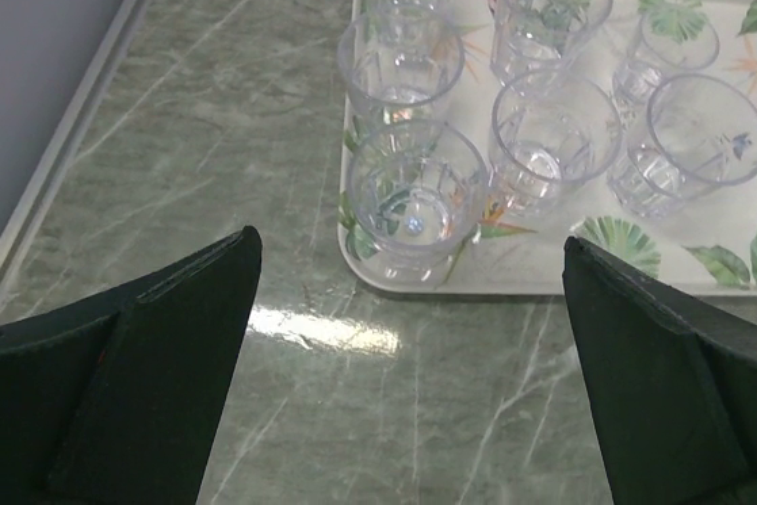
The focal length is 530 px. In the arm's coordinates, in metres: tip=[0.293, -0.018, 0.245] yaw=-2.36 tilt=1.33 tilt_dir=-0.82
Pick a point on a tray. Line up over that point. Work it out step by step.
Tray: at (714, 248)
Where the gripper would land: (382, 358)
Error right in the picture: about 0.254 m
Error up in the picture: about 0.088 m
Picture right, in the arm's axes = (cos(yaw), sin(yaw)) = (cos(-2.36), sin(-2.36)) = (-0.710, -0.704)
Picture up, in the arm's axes = (-sin(yaw), cos(yaw)) = (0.704, -0.710)
Move = error right * picture right + error up * picture up = 0.254 * (-0.710, -0.704) + 0.088 * (0.704, -0.710) = (-0.118, -0.241) m
Goal = tip + move = (0.293, -0.018) + (-0.118, -0.241) = (0.175, -0.259) m
Distance to move = sqrt((-0.118)^2 + (-0.241)^2) = 0.268 m
Lined up before the move (within 0.02 m)? 0.268 >= 0.02, so no
